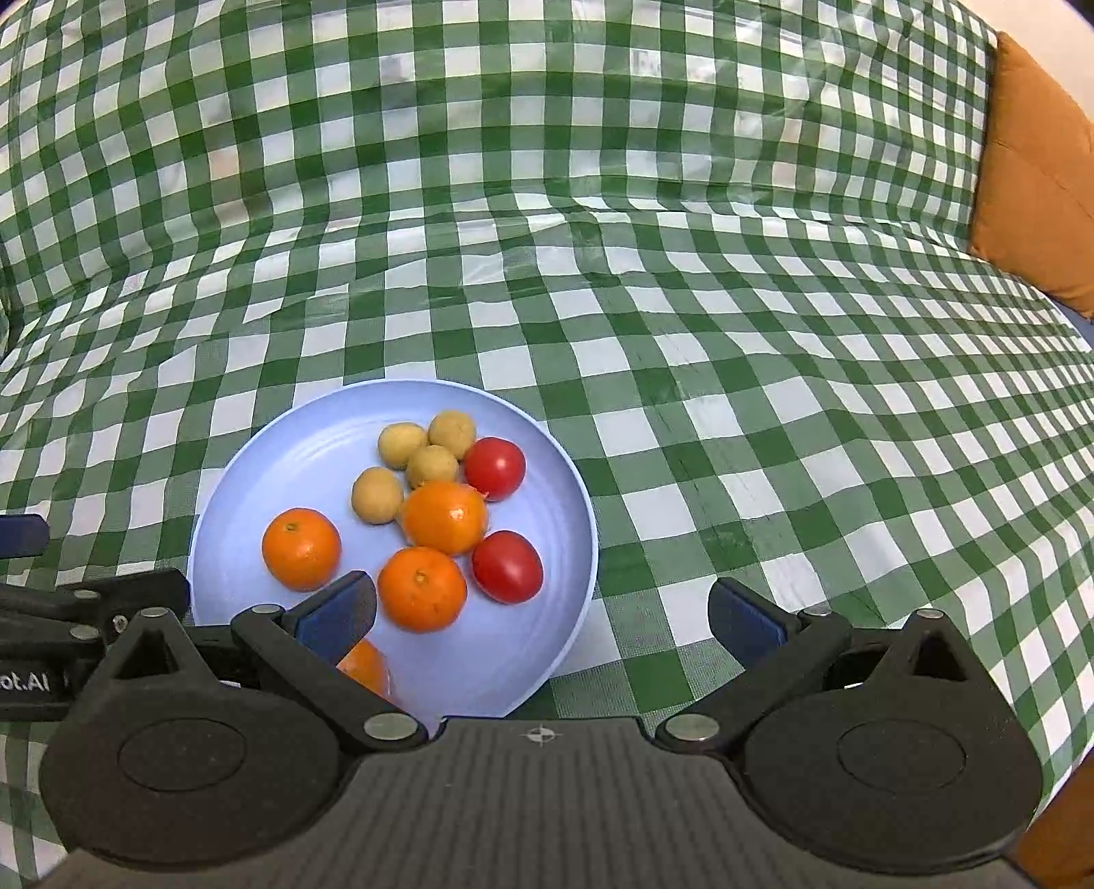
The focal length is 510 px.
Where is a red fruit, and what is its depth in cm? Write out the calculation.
Pixel: (491, 464)
Opposite edges: (471, 446), (518, 486)
Span in pixels = √((518 − 471)² + (486 − 446)²) = 62 px
True span ≈ 3.0 cm
Depth = focal length × true span / span in pixels = 510 × 3.0 / 62 = 24.7 cm
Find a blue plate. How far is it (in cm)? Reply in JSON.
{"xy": [476, 668], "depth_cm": 20.4}
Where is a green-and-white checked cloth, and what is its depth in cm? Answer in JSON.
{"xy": [677, 230], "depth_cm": 42.5}
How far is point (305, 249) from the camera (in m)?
0.389
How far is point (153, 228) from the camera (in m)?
0.375
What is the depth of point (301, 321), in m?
0.338
